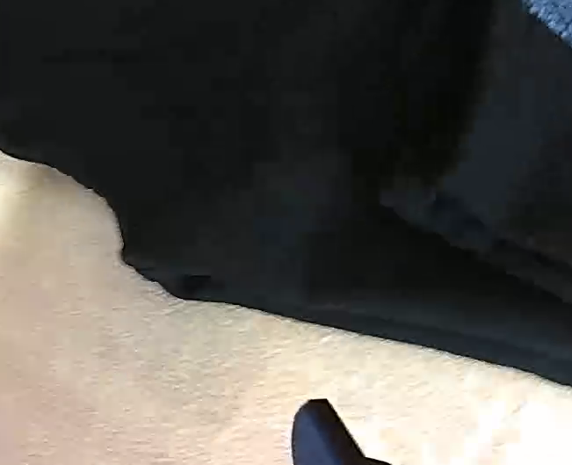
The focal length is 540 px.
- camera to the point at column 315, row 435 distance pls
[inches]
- Somewhere near 4.0 in.
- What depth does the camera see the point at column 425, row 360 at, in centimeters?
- About 18.8 cm.
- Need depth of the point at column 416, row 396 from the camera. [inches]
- About 7.3 in.
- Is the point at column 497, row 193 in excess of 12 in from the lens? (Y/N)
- N
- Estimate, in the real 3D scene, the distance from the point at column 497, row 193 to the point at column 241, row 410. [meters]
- Estimated: 0.121 m.
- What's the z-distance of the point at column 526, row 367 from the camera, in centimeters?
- Approximately 18.7 cm.
